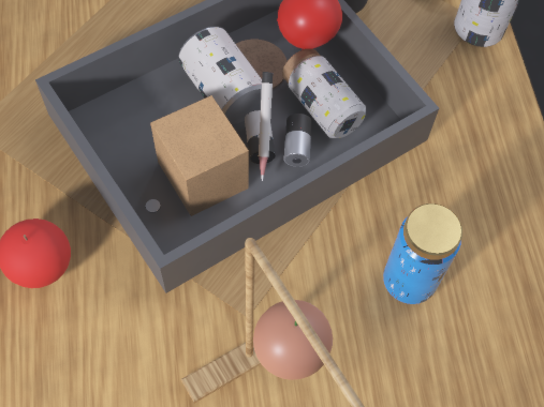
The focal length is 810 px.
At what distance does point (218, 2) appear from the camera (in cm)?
107.8

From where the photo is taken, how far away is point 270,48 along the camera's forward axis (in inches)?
44.51

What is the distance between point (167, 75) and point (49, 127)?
0.557ft

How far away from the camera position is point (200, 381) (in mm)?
906

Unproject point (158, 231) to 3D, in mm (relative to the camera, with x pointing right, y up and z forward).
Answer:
(-139, -35, 999)

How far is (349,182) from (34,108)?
0.42 meters

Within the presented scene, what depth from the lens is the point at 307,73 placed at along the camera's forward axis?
3.432ft

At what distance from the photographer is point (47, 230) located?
92.7 cm

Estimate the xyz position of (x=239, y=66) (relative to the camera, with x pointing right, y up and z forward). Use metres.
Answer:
(-0.040, 0.172, 1.028)

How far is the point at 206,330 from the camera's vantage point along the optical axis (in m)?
0.95

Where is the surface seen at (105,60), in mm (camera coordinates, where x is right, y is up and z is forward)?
(-209, 180, 1039)

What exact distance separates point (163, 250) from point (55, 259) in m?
0.13

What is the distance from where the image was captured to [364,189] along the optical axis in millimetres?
1041

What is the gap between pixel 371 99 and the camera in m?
1.10

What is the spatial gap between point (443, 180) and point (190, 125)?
33.7 cm

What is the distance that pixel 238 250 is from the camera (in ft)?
3.25

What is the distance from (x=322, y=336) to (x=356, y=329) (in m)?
0.31
